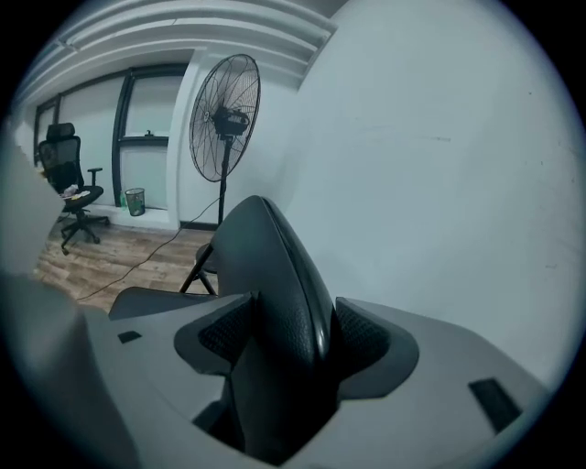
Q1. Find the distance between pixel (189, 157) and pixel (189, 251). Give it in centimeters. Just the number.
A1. 85.3

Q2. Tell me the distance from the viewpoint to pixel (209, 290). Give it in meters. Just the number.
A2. 0.427

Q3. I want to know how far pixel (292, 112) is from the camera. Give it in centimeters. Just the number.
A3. 103.3

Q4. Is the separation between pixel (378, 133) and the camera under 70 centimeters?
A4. Yes

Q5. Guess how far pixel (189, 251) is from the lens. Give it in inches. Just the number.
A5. 41.5

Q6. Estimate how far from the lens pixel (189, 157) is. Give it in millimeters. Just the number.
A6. 994

